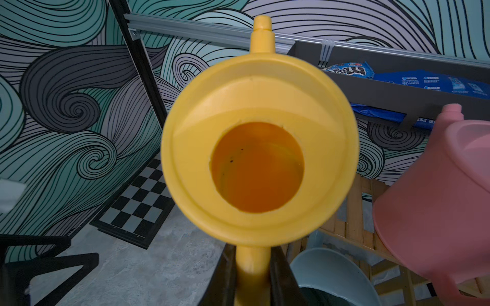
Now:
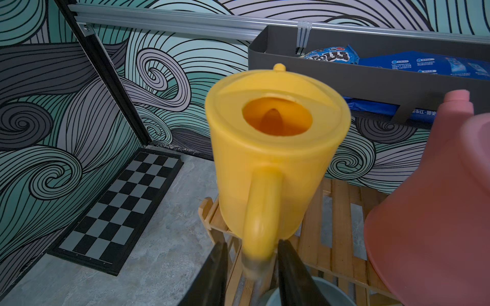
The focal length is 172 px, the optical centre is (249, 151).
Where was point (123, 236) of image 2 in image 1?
[153, 216]
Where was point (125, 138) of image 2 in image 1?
[153, 131]
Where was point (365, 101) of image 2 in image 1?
[378, 109]
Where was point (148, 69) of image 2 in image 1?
[182, 71]
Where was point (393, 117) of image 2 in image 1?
[400, 124]
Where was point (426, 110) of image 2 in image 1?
[428, 119]
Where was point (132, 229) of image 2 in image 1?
[161, 210]
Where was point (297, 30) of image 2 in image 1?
[321, 46]
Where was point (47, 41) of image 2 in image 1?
[103, 43]
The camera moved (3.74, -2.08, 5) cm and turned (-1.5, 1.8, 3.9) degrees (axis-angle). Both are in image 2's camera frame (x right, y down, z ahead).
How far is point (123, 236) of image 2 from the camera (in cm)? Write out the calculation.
In image 1: (153, 216)
Lens distortion: small
Without the rotation = (153, 216) rotated by (1.5, -1.8, -3.9) degrees = (151, 219)
Parallax in x = 151 - 123 = 28 px
Pixels from centre = 151 - 249 = -98 px
Depth = (focal length * move right - pixels from centre * move ahead) / parallax = (172 * 3.74 - (-98) * 5) / 28 = (643.28 - (-490)) / 28 = 1133.28 / 28 = 40.5 cm
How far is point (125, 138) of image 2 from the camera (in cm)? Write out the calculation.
In image 1: (153, 131)
Lens distortion: small
Without the rotation = (153, 131) rotated by (1.5, -1.8, -3.9) degrees = (144, 133)
Parallax in x = 144 - 125 = 19 px
Pixels from centre = 144 - 249 = -105 px
Depth = (focal length * move right - pixels from centre * move ahead) / parallax = (172 * 3.74 - (-105) * 5) / 19 = (643.28 - (-525)) / 19 = 1168.28 / 19 = 61.5 cm
